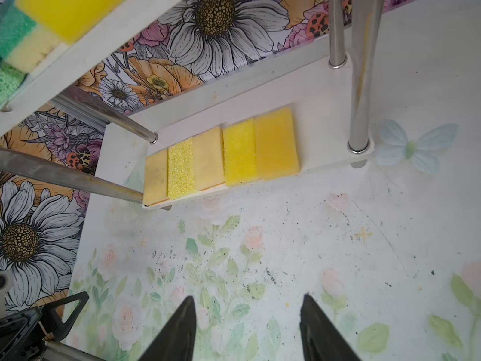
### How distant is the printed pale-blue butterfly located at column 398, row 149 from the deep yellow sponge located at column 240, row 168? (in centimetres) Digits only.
27.7

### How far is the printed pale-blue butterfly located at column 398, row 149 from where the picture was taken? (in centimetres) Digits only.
34.8

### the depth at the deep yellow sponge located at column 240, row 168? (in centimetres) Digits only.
37.5

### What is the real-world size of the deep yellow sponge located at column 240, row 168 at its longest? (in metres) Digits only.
0.114

